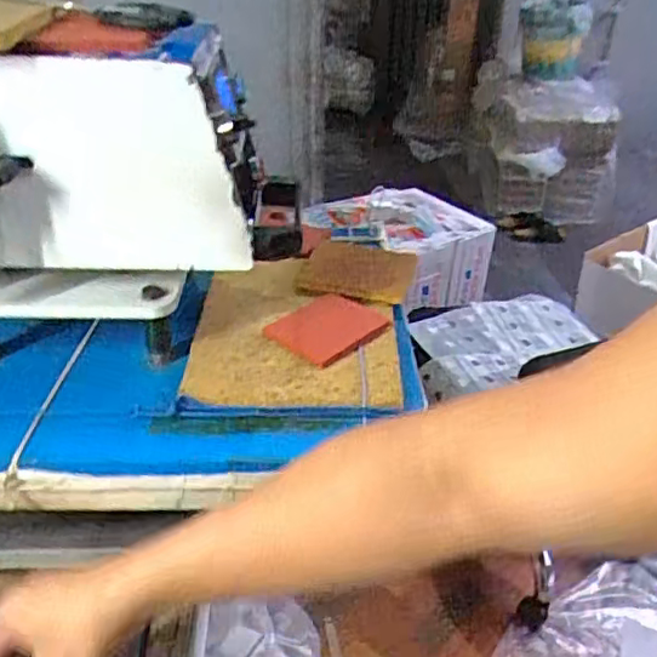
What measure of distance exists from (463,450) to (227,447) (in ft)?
0.72

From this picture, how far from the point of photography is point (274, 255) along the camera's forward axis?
56.5 cm

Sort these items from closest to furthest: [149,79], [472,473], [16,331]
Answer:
[472,473], [149,79], [16,331]

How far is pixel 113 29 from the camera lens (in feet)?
1.57

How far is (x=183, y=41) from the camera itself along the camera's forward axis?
0.53 meters

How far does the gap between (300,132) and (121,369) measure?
2.03 metres

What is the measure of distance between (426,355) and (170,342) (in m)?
1.01

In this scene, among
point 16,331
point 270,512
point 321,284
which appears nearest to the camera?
point 270,512

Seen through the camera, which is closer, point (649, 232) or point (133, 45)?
point (133, 45)

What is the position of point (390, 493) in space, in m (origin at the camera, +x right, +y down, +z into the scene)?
(0.035, 0.093, 0.387)

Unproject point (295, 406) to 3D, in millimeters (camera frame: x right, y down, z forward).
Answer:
(-27, 62, 551)

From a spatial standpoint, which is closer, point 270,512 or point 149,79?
point 270,512

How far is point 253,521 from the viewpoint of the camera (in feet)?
1.34

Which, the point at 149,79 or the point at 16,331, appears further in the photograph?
the point at 16,331

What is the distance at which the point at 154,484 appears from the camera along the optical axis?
1.696 ft

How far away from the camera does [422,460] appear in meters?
0.38

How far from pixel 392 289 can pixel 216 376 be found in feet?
0.68

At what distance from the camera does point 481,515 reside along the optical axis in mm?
360

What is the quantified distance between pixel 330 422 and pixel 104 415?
177 millimetres

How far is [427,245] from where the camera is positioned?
1.76 m

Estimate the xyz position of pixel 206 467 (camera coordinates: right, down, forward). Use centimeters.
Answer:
(-9.0, 10.3, 51.1)

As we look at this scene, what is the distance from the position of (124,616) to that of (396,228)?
1.42m

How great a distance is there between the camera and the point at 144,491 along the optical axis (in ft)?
1.71
